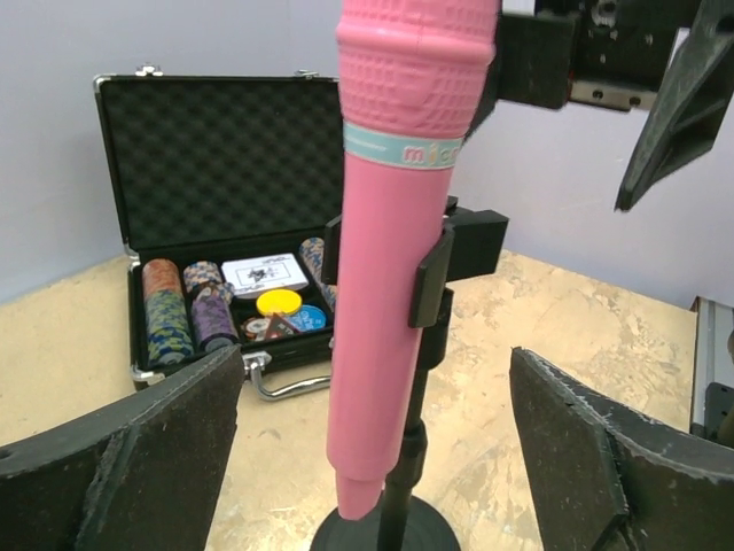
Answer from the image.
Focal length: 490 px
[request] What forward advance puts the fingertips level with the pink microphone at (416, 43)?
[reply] 44 mm
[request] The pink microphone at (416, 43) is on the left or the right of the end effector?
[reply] right
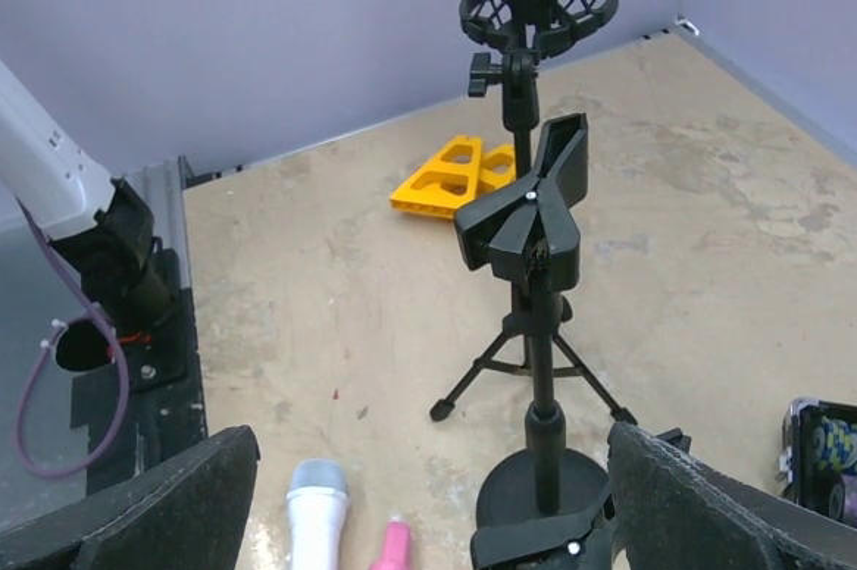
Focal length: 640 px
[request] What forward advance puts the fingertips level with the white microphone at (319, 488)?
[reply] 177 mm
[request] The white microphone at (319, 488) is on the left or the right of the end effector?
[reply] left
